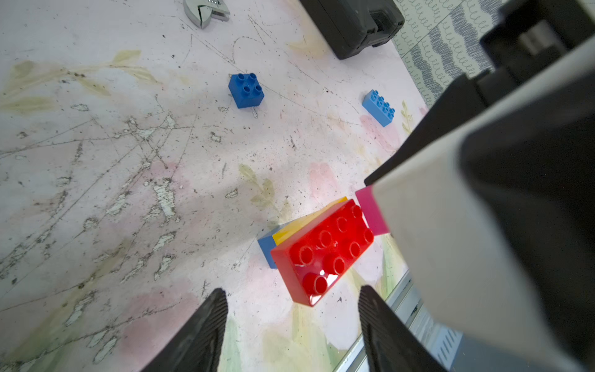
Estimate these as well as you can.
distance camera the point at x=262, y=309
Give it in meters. 0.203 meters
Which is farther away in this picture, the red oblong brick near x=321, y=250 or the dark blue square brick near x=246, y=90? the dark blue square brick
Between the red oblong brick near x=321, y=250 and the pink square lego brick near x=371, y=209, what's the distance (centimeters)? 4.7 centimeters
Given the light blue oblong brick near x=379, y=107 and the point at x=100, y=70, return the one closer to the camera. the point at x=100, y=70
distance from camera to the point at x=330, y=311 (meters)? 0.238 meters
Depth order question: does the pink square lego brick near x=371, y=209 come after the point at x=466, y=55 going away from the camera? no
